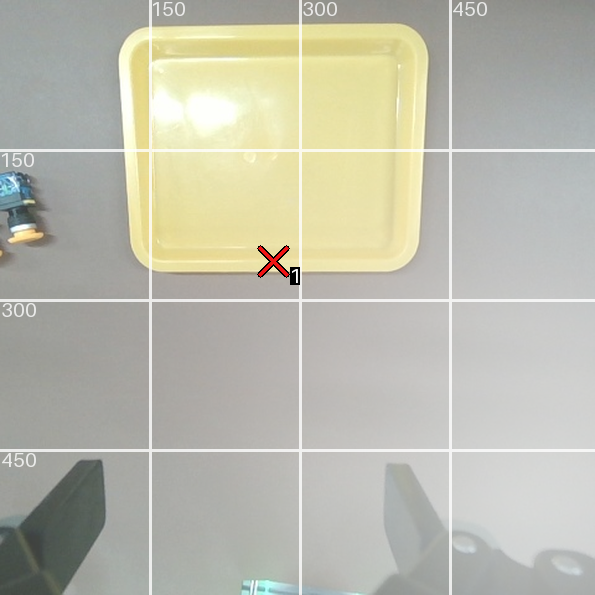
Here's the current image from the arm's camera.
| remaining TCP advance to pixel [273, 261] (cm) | 41.5 |
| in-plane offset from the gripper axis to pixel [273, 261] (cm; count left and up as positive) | [-0.6, 5.8] |
